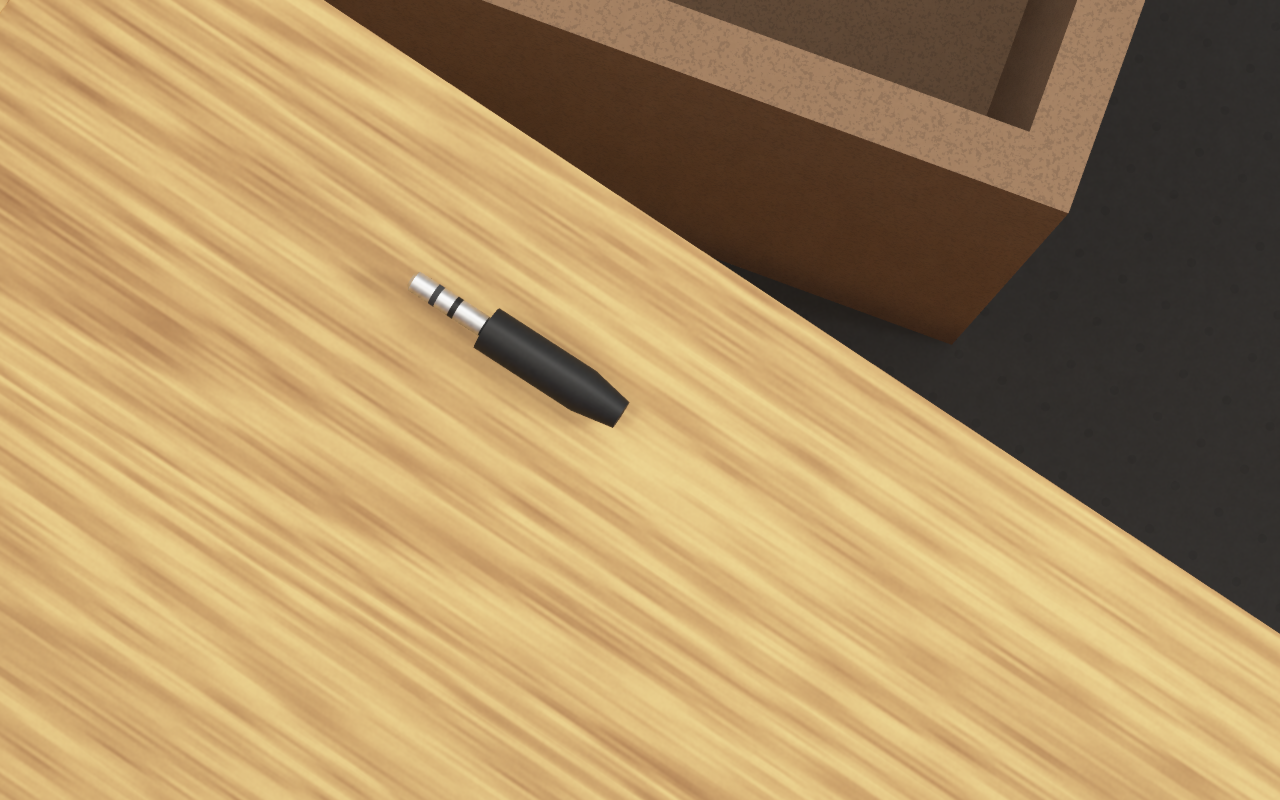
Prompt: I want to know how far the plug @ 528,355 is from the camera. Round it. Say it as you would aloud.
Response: Forty-seven centimetres

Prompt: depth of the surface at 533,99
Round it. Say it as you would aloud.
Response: Sixty-five centimetres

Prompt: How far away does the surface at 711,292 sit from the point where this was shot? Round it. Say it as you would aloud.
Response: Forty-eight centimetres

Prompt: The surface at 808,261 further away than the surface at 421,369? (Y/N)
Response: Y

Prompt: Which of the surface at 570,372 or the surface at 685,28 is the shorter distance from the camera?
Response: The surface at 570,372

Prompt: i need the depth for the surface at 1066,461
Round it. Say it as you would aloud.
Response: Seventy-eight centimetres

